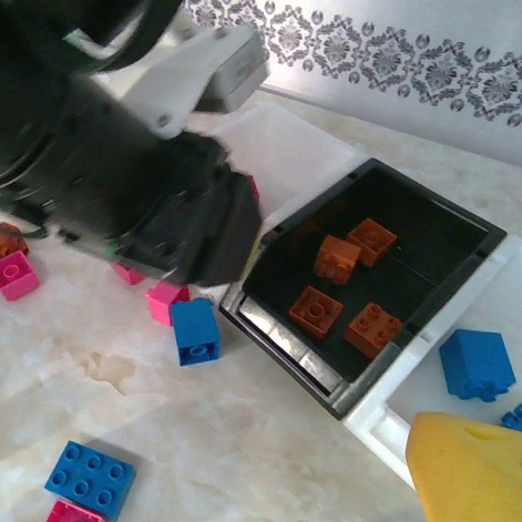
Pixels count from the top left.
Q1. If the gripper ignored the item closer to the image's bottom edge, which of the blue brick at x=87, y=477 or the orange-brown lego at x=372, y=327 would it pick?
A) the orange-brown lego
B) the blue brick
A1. A) the orange-brown lego

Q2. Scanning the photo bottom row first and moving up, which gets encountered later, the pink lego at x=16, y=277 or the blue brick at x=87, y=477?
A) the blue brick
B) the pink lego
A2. B) the pink lego

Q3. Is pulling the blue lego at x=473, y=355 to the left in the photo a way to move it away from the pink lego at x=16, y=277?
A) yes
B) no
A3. B) no

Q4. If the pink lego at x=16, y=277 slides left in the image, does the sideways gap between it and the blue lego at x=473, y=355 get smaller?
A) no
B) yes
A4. A) no

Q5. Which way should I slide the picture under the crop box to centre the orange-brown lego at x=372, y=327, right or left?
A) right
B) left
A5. B) left

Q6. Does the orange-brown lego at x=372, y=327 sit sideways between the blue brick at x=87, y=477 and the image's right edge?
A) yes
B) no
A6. A) yes

